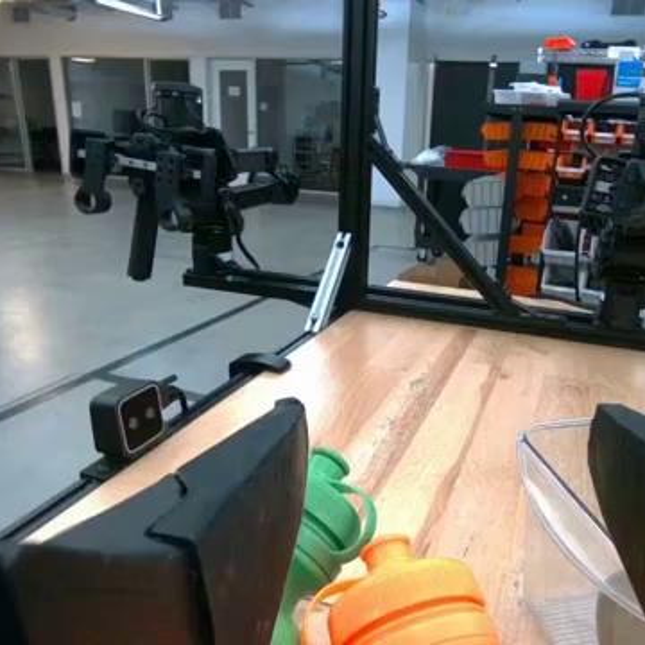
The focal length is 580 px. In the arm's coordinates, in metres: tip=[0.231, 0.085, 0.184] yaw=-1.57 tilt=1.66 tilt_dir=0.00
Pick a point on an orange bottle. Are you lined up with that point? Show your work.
Orange bottle: at (396, 601)
Spot straight below the gripper: below the image
Offset right in the image ≈ -0.006 m
Offset up in the image ≈ 0.028 m
Image right, in the arm's axes = (cos(yaw), sin(yaw)) = (cos(-1.57), sin(-1.57)) = (0.001, -1.000)
Image up, in the arm's axes = (-sin(yaw), cos(yaw)) = (1.000, 0.001)
Move = offset right × image right + offset up × image up = -0.006 × (0.001, -1.000) + 0.028 × (1.000, 0.001) = (0.028, 0.006) m
New position = tip + move = (0.231, 0.085) + (0.028, 0.006) = (0.259, 0.091) m
Distance to move = √(0.028² + 0.006²) = 0.029 m
Lined up (within 0.02 m)? 0.029 ≥ 0.02, so no
